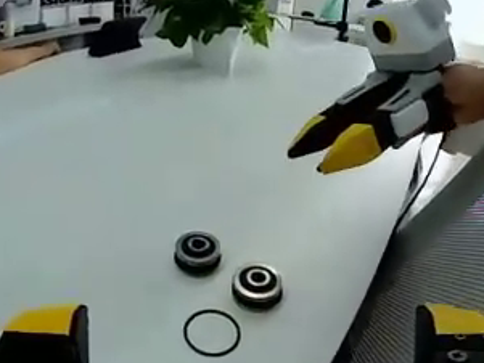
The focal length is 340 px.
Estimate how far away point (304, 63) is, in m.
1.16
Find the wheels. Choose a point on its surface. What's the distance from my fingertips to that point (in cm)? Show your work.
Where the fingertips would meet: at (274, 313), depth: about 11.6 cm
Wheels: at (198, 252), depth: about 28.7 cm
Forward = object depth - fingertip depth = 28.7 - 11.6 = 17.1 cm
Right of the fingertips: about -6.2 cm
Down from the fingertips: about 2.8 cm
Straight-line distance = sqrt(forward^2 + right^2 + down^2) = sqrt(17.1^2 + (-6.2)^2 + 2.8^2) = 18.4 cm
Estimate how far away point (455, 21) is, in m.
4.56
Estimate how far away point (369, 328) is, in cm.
26.5
